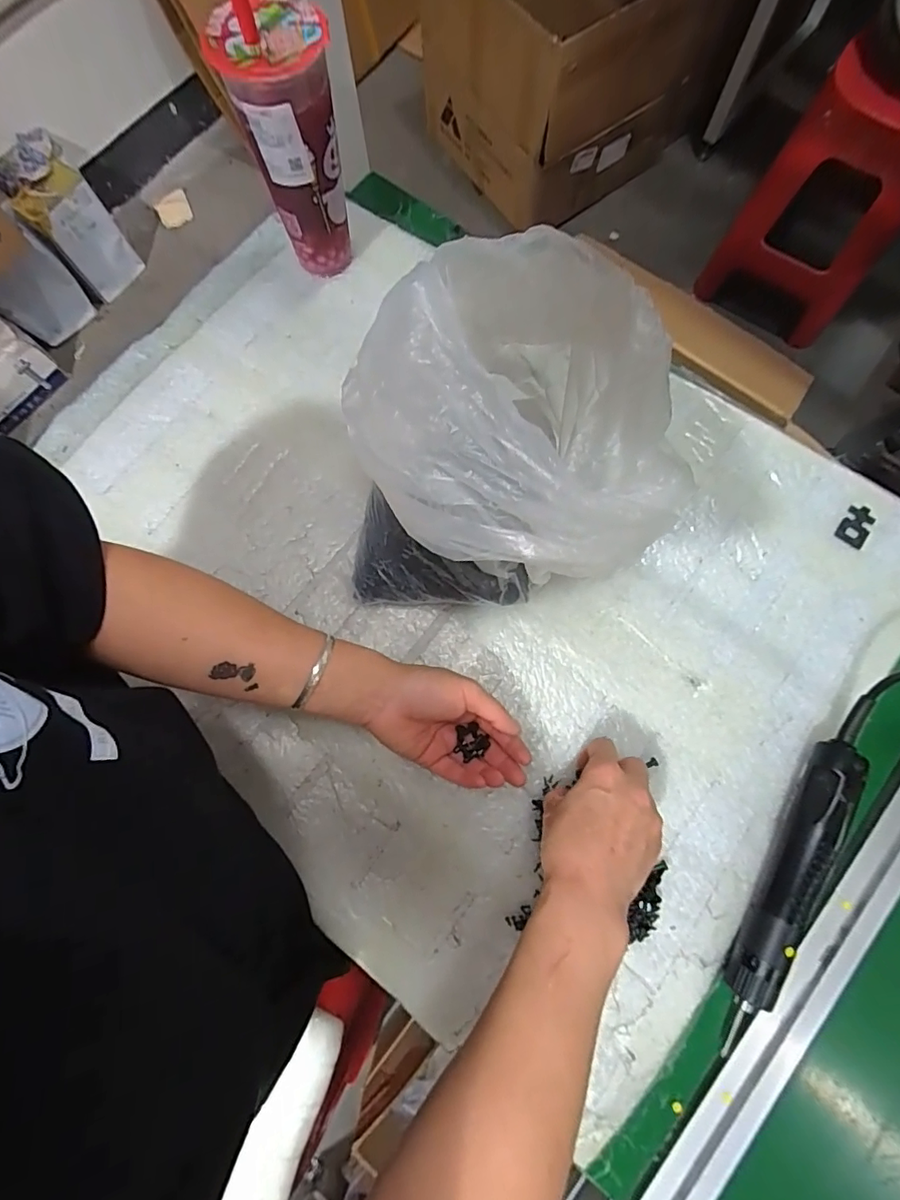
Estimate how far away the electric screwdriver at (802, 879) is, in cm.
37.9
